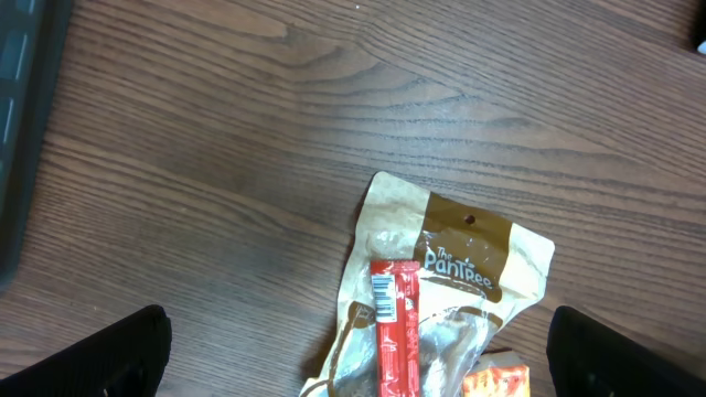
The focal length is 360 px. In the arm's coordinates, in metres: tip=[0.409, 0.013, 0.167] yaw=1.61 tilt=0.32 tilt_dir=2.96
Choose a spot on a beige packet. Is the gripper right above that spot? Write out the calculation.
Beige packet: at (483, 258)
Going straight down, the gripper lands at: (335, 212)
Gap right in the image ≈ 0.106 m
Gap up in the image ≈ -0.030 m
Image right, in the arm's axes = (cos(yaw), sin(yaw)) = (cos(1.61), sin(1.61)) = (-0.039, 0.999)
Image up, in the arm's axes = (-sin(yaw), cos(yaw)) = (-0.999, -0.039)
Move = gap right * image right + gap up * image up = 0.106 * (-0.039, 0.999) + (-0.030) * (-0.999, -0.039) = (0.026, 0.107) m
Goal = tip + move = (0.409, 0.013) + (0.026, 0.107) = (0.435, 0.120) m
Distance to move = sqrt(0.026^2 + 0.107^2) = 0.110 m
Lined up (within 0.02 m)? 0.110 >= 0.02, so no
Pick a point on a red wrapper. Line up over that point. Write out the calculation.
Red wrapper: at (395, 280)
Going straight down, the gripper lands at: (335, 212)
Gap right in the image ≈ 0.039 m
Gap up in the image ≈ -0.042 m
Image right, in the arm's axes = (cos(yaw), sin(yaw)) = (cos(1.61), sin(1.61)) = (-0.039, 0.999)
Image up, in the arm's axes = (-sin(yaw), cos(yaw)) = (-0.999, -0.039)
Move = gap right * image right + gap up * image up = 0.039 * (-0.039, 0.999) + (-0.042) * (-0.999, -0.039) = (0.040, 0.041) m
Goal = tip + move = (0.409, 0.013) + (0.040, 0.041) = (0.449, 0.054) m
Distance to move = sqrt(0.040^2 + 0.041^2) = 0.057 m
Lined up to begin with (within 0.02 m)? 0.057 >= 0.02, so no
